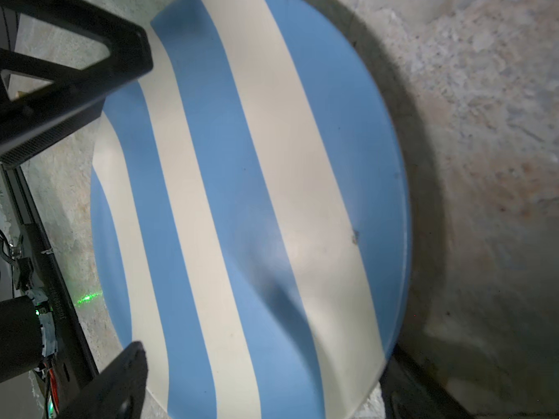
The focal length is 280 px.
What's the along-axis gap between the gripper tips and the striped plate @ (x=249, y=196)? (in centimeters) 4.7
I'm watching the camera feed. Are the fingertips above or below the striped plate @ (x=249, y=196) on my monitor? below
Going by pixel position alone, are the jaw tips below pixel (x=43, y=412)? no
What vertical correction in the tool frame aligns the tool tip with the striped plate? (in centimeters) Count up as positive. 3.3
